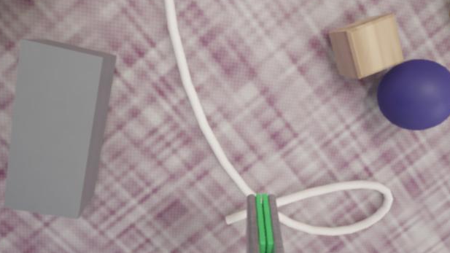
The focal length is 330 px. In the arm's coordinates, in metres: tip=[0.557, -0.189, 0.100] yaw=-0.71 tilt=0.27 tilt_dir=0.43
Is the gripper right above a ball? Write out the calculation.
Ball: at (417, 94)
Spot straight below the gripper: (235, 150)
Error right in the picture ~ 0.087 m
Error up in the picture ~ 0.039 m
Picture right, in the arm's axes = (cos(yaw), sin(yaw)) = (cos(-0.71), sin(-0.71)) = (0.758, -0.652)
Picture up, in the arm's axes = (-sin(yaw), cos(yaw)) = (0.652, 0.758)
Move = error right * picture right + error up * picture up = 0.087 * (0.758, -0.652) + 0.039 * (0.652, 0.758) = (0.091, -0.027) m
Goal = tip + move = (0.557, -0.189) + (0.091, -0.027) = (0.648, -0.216) m
Distance to move = sqrt(0.091**2 + (-0.027)**2) = 0.095 m
Lined up (within 0.02 m)? 0.095 >= 0.02, so no
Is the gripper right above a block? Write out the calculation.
Block: at (367, 46)
Spot straight below the gripper: (235, 150)
Error right in the picture ~ 0.064 m
Error up in the picture ~ 0.063 m
Picture right, in the arm's axes = (cos(yaw), sin(yaw)) = (cos(-0.71), sin(-0.71)) = (0.758, -0.652)
Picture up, in the arm's axes = (-sin(yaw), cos(yaw)) = (0.652, 0.758)
Move = error right * picture right + error up * picture up = 0.064 * (0.758, -0.652) + 0.063 * (0.652, 0.758) = (0.090, 0.006) m
Goal = tip + move = (0.557, -0.189) + (0.090, 0.006) = (0.647, -0.183) m
Distance to move = sqrt(0.090**2 + 0.006**2) = 0.090 m
Lined up (within 0.02 m)? 0.090 >= 0.02, so no
